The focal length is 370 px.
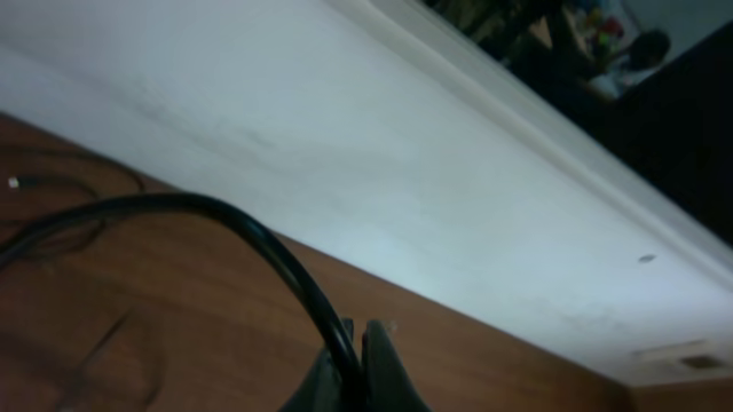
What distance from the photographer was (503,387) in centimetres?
70.7

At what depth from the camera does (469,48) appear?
1.254ft

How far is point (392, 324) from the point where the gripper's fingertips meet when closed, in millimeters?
566

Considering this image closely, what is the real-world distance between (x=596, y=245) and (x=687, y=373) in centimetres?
57.5

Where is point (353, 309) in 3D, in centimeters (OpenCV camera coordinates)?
(-2.3, 16.8, 60.6)

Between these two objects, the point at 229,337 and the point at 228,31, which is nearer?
the point at 228,31

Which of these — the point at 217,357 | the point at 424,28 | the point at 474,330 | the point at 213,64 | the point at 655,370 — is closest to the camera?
the point at 424,28

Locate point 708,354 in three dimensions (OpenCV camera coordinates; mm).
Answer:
(675, 293, 729)

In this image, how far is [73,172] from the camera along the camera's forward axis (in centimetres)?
47.0

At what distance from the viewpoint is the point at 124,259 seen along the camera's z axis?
45.5cm

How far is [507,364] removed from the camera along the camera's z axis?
743mm

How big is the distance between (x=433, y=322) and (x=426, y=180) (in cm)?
33.4

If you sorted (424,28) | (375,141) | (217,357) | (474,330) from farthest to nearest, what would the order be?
(474,330) → (217,357) → (375,141) → (424,28)

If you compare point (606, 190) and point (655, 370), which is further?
point (655, 370)

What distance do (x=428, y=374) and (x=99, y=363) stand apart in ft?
1.54

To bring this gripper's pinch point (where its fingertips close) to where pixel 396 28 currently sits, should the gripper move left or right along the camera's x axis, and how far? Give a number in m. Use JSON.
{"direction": "right", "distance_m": 0.027}

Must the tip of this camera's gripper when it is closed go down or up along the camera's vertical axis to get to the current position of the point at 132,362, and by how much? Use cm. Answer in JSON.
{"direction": "down", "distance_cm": 14.1}

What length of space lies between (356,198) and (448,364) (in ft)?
1.20

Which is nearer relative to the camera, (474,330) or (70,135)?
(70,135)

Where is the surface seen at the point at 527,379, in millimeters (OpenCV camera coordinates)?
(326, 353, 753)

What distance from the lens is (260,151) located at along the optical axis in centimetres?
46.4

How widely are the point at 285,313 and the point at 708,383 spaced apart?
3.117 feet

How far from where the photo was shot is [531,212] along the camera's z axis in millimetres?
487

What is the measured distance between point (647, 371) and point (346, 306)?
742 mm

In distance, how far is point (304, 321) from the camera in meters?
0.55

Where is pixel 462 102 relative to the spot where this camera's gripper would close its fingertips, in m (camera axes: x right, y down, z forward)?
(0.097, -0.139, 0.280)

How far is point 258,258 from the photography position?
0.56 meters
